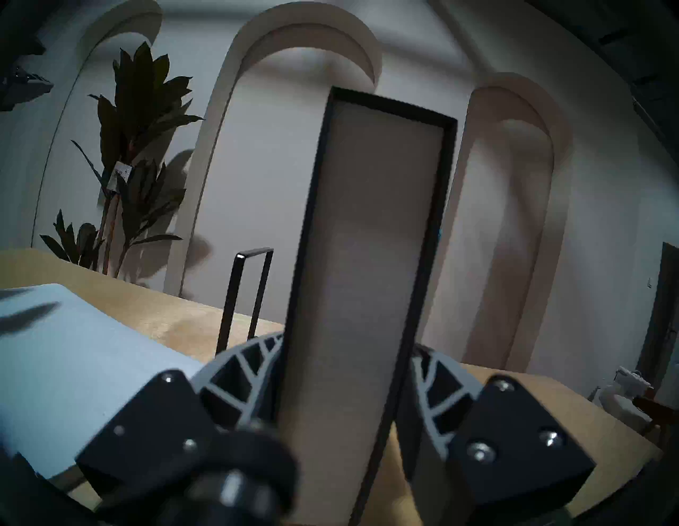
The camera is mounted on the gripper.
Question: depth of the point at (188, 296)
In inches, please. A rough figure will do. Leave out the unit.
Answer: 56

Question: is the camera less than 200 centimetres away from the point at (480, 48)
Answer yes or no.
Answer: yes

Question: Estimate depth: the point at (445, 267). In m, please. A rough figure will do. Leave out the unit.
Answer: 1.50

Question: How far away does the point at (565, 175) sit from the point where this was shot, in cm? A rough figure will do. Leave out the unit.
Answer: 137

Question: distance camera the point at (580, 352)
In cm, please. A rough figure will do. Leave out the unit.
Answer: 141

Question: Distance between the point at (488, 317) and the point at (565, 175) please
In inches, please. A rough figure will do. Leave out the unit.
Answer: 40

